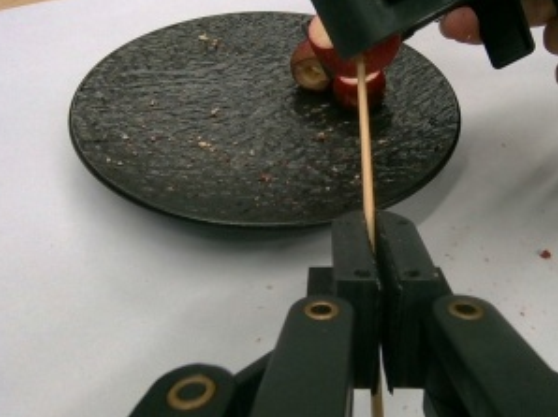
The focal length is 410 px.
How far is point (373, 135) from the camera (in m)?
0.226
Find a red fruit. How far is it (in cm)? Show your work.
Position in the image: (309, 75)
Opposite edges: (295, 50), (318, 90)
Size in pixels = √((318 − 295)² + (90 − 50)²) = 46 px
Actual size ≈ 2.7 cm
Distance = focal length × actual size / size in pixels = 410 × 2.7 / 46 = 24.1 cm
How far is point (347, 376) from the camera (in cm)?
5.6
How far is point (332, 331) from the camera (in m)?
0.066
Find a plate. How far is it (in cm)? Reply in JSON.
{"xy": [227, 148], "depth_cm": 21.2}
